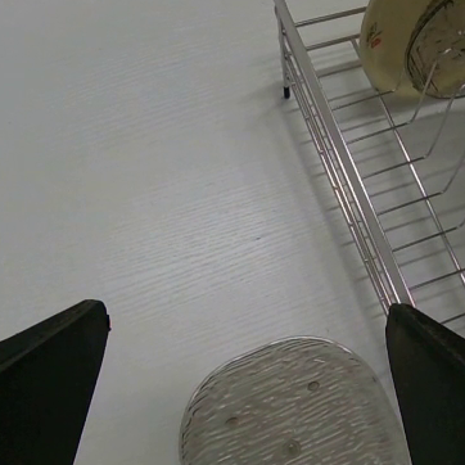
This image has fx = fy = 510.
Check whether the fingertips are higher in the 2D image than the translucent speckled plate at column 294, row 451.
Yes
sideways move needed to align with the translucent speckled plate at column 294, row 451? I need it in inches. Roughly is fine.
Right: 1 in
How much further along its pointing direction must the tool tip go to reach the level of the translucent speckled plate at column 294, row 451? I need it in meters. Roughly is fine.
About 0.03 m
